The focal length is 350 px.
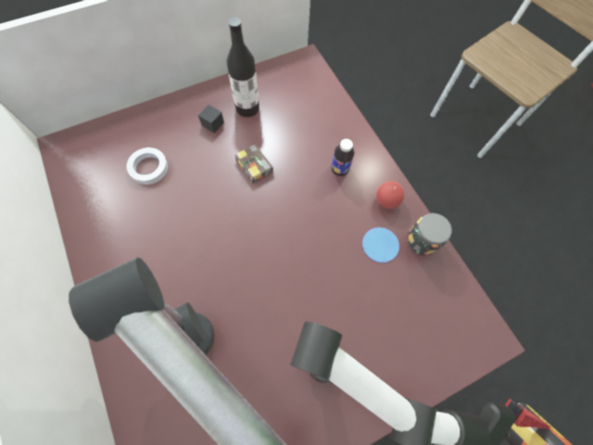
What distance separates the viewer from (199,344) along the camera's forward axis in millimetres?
813

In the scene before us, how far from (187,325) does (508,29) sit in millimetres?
2162

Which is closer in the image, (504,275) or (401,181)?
(401,181)

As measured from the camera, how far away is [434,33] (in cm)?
249.3

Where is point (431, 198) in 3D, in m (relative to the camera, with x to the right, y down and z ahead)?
(0.760, -0.133, 1.986)

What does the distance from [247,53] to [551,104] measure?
225.2 centimetres

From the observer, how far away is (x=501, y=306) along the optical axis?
5.783ft

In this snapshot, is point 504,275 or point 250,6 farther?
point 504,275

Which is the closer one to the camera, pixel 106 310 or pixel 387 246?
pixel 106 310

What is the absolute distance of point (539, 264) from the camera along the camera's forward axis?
185.2 centimetres

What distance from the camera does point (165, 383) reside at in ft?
1.618

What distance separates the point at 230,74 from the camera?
0.966 m

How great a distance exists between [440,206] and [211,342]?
156.6 centimetres

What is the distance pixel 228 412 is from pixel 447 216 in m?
1.751

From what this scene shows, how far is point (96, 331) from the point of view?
0.478 meters

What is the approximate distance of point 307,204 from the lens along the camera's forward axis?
0.996 meters

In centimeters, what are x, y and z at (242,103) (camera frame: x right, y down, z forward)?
(-16.2, -35.5, 105.0)
